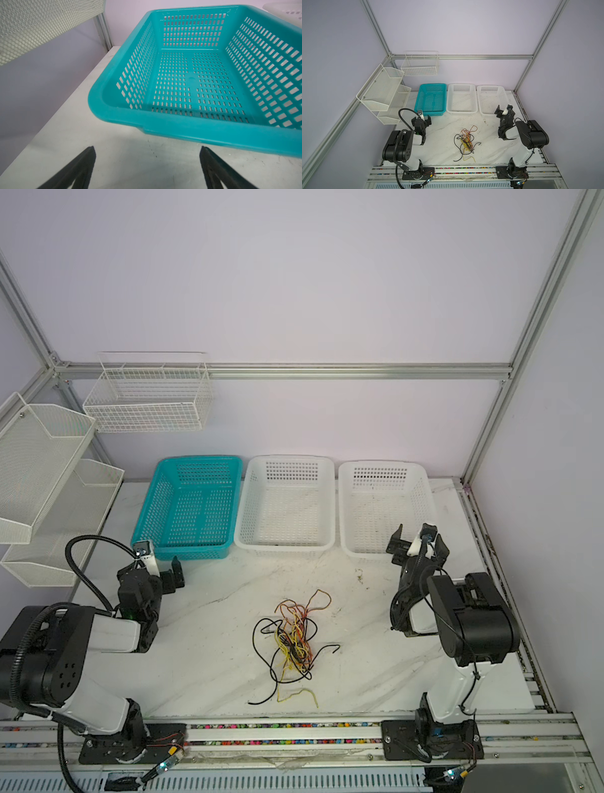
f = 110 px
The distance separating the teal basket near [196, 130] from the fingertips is 5 centimetres.
